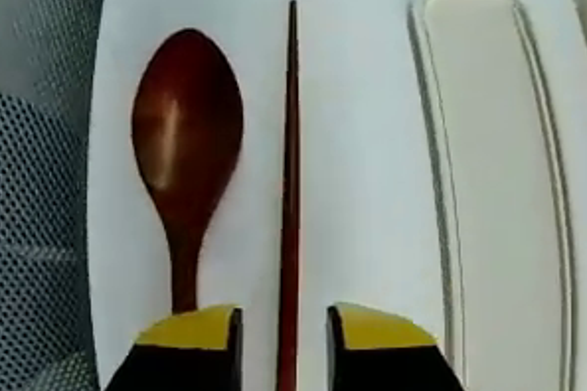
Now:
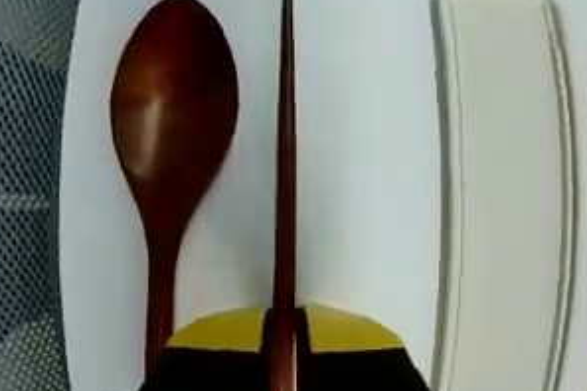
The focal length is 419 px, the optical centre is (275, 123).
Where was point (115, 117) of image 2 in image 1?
[136, 137]
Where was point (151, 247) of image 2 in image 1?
[173, 254]
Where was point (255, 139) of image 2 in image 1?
[261, 160]
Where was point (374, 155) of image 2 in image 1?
[369, 158]
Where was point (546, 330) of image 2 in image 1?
[553, 310]
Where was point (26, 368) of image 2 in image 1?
[56, 386]
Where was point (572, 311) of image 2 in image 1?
[576, 290]
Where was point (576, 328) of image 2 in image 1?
[583, 307]
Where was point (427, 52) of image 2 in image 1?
[409, 63]
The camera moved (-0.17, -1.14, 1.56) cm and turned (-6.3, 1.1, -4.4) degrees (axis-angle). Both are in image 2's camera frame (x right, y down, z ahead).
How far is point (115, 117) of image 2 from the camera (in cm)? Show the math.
In image 1: (136, 137)
Lens distortion: too large to triangulate
Depth ≈ 12.5 cm
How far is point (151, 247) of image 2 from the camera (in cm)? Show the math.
In image 1: (173, 254)
Lens distortion: too large to triangulate
Depth ≈ 12.2 cm
